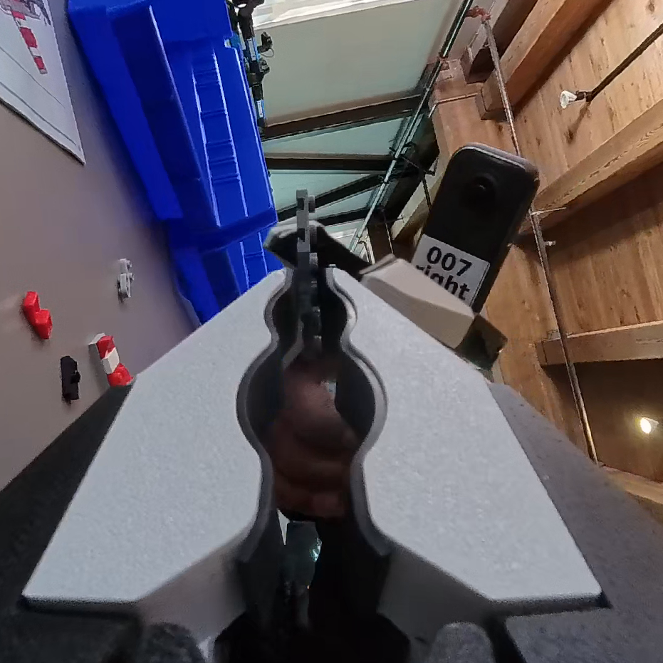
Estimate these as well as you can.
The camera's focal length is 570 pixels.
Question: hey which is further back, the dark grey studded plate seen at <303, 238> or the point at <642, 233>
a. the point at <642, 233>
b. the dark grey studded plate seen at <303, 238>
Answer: a

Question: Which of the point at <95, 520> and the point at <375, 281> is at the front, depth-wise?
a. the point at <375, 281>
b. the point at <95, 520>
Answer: b

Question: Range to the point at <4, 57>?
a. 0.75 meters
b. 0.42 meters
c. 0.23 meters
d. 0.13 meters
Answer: c

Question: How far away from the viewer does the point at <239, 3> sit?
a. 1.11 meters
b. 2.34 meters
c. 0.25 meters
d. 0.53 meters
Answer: b

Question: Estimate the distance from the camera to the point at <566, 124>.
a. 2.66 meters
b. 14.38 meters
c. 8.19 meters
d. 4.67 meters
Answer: d

